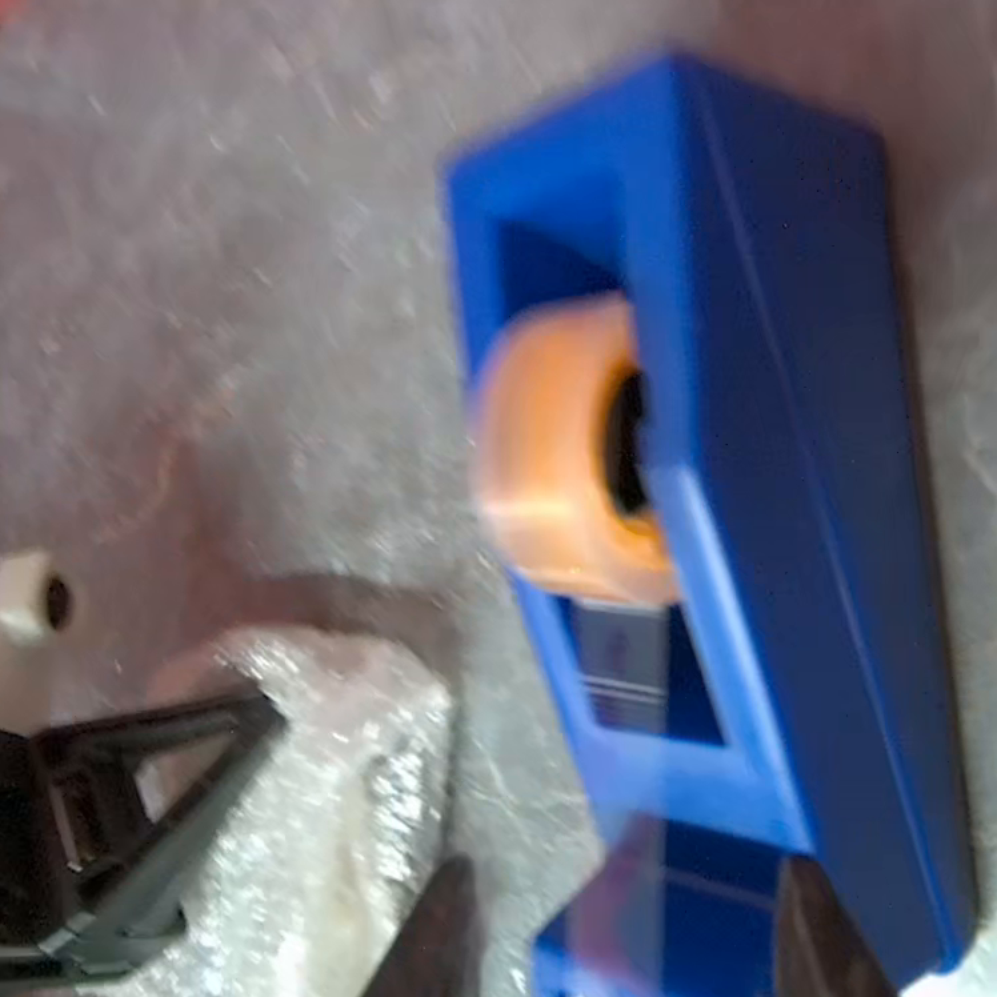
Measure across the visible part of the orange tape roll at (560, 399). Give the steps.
True size ≈ 2.6 cm
Edge pixels: (475, 476), (634, 449)
Apparent size = √((634 - 475)² + (476 - 449)²) = 161 px
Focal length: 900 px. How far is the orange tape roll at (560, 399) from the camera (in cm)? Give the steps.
Depth = focal length · true size / apparent size = 900 · 2.6 / 161 = 14.5 cm
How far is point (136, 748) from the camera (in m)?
0.317
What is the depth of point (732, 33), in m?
0.208
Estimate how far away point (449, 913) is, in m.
0.084
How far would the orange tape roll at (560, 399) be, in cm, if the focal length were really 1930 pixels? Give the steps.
Depth = focal length · true size / apparent size = 1930 · 2.6 / 161 = 31.2 cm
